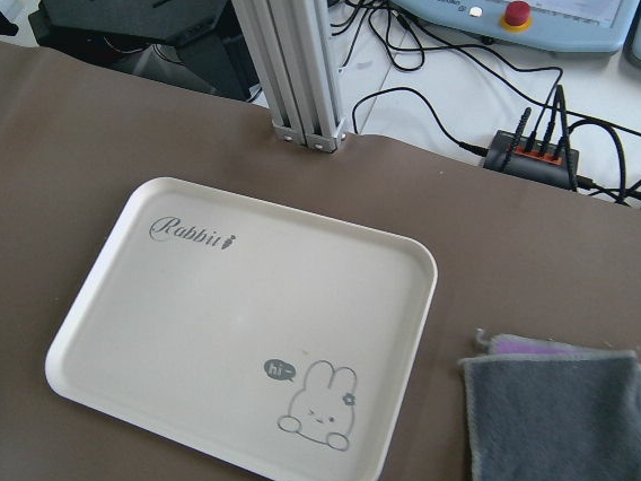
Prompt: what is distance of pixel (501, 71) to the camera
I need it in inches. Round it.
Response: 26 inches

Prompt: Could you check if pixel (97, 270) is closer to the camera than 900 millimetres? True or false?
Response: true

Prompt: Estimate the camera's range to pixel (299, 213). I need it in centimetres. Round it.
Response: 48 centimetres

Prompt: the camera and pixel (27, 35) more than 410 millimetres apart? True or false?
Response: true

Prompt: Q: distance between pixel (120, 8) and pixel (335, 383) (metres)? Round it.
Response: 0.50 metres

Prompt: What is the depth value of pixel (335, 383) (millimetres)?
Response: 428 millimetres

